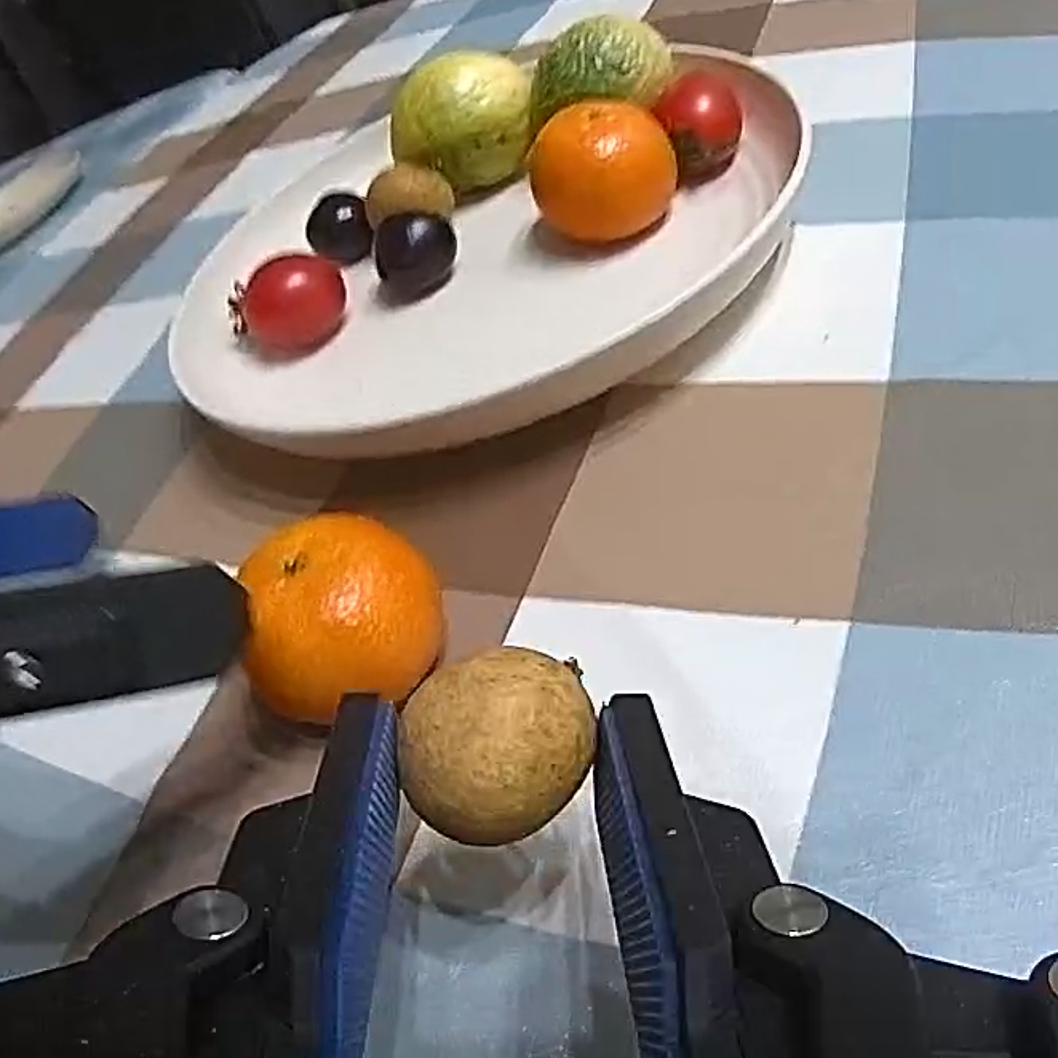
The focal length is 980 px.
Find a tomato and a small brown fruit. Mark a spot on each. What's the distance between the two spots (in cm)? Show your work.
Tomato: at (290, 302), depth ≈ 28.9 cm
Small brown fruit: at (494, 727), depth ≈ 12.1 cm
Difference in the image plane ≈ 10.5 cm
Depth difference = 28.9 - 12.1 = 16.8 cm
Distance = sqrt(difference in the image plane^2 + depth difference^2) = sqrt(10.5^2 + 16.8^2) = 19.8 cm
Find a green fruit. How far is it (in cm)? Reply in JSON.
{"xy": [459, 122], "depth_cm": 30.9}
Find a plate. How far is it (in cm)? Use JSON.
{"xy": [539, 325], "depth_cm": 26.7}
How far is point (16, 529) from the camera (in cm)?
24.7
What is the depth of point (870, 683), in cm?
15.8
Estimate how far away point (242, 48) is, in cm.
218.5
